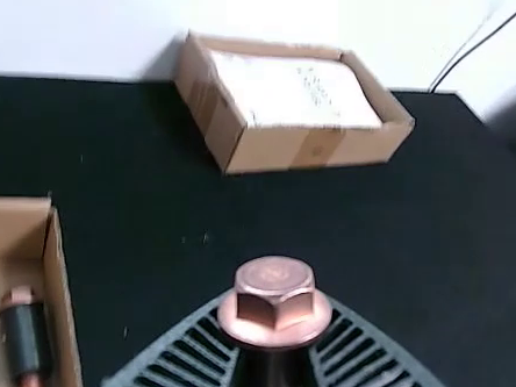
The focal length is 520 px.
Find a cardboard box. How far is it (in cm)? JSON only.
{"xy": [241, 149], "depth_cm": 40.4}
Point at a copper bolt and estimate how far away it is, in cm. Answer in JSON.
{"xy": [274, 312], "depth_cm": 10.0}
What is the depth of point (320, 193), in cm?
45.3
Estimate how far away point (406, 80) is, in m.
0.646
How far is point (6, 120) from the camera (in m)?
0.363
